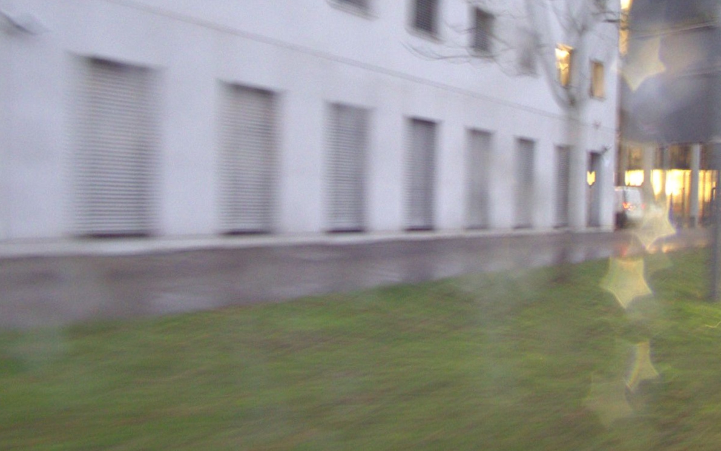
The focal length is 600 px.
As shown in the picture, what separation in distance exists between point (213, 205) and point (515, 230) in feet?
36.1

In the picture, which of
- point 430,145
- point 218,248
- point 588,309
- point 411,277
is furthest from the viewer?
point 430,145

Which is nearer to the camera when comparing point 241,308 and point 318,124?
point 241,308

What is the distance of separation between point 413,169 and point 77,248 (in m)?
8.78

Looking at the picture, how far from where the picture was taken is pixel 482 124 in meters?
17.9

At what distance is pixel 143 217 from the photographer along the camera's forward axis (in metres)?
11.0

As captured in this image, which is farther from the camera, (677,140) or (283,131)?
(283,131)

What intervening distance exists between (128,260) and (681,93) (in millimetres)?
8585

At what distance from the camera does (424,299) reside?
6739mm

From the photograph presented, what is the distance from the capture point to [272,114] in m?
12.8

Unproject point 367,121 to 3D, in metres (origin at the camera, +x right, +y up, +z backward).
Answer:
(0.18, 2.45, -14.71)

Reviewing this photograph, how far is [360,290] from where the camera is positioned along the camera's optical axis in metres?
6.96

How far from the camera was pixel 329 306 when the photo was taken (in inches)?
245

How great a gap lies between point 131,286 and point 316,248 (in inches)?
216

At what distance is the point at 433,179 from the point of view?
54.6ft

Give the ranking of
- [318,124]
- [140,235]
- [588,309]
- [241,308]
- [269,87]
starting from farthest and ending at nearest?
1. [318,124]
2. [269,87]
3. [140,235]
4. [588,309]
5. [241,308]

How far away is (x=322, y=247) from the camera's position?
41.7ft

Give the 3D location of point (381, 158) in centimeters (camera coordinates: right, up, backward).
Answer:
(52, 159, -1486)

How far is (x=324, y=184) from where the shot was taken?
13.6 metres

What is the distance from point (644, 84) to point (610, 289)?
3.23 metres

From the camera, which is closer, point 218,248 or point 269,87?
point 218,248

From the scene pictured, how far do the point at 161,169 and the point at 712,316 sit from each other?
29.2ft

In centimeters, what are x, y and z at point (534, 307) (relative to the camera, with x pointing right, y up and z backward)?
(190, -86, -651)
